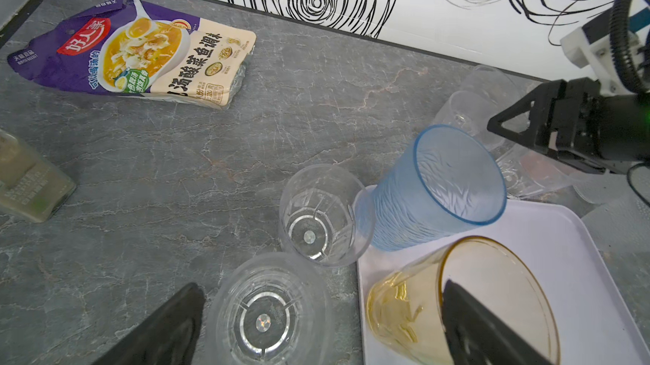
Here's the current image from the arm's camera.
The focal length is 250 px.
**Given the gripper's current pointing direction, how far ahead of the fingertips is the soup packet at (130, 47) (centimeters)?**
28.1 cm more.

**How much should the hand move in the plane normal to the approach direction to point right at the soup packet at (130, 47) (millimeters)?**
You'd move 246 mm to the left and 49 mm up.

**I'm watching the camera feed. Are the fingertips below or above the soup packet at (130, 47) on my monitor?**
In the photo, the fingertips are below the soup packet at (130, 47).

